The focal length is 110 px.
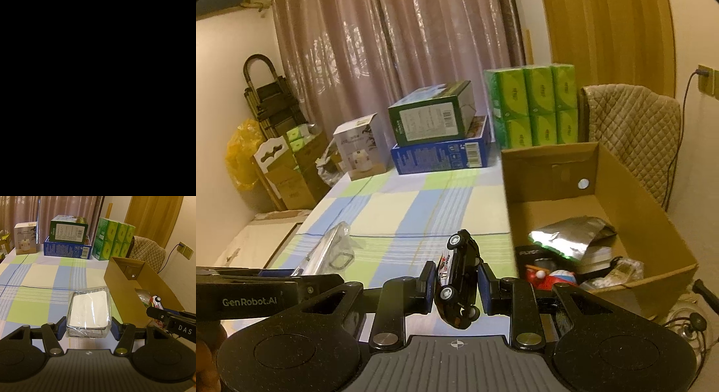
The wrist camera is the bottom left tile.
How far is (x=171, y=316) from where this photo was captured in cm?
12.5

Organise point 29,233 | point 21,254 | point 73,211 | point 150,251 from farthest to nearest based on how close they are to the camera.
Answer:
point 73,211 → point 150,251 → point 21,254 → point 29,233

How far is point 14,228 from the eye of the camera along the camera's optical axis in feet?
1.35

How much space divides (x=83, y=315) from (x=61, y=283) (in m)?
0.37

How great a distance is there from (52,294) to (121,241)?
547mm

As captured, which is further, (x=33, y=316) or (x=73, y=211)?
(x=73, y=211)

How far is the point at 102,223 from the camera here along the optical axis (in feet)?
1.84

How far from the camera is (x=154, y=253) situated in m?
0.87

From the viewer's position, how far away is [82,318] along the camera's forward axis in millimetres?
139

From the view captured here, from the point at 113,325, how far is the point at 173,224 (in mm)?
1138

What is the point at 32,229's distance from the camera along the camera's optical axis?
1.547 feet

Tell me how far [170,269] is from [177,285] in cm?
16.8

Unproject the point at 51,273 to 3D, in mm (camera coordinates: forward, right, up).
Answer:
(495, -220, 95)

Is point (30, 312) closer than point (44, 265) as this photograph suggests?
Yes

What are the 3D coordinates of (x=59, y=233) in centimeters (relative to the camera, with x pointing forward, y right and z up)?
(51.8, -20.1, 32.7)

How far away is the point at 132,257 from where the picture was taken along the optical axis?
853mm

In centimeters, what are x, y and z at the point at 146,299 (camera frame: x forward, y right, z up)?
(39.8, 18.6, -2.0)

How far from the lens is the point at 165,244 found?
2.874 ft

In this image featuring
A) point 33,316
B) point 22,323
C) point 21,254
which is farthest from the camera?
point 21,254

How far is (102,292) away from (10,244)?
1.27 m

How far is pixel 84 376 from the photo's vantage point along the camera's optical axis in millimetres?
42

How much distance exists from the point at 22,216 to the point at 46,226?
1.411 feet

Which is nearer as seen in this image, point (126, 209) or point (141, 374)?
point (141, 374)
